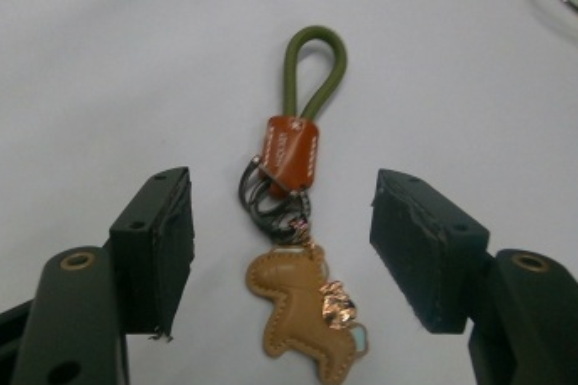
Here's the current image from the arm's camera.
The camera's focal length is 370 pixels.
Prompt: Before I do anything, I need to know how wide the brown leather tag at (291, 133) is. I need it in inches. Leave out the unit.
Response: 0.9

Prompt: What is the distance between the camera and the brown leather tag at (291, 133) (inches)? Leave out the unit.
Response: 6.7

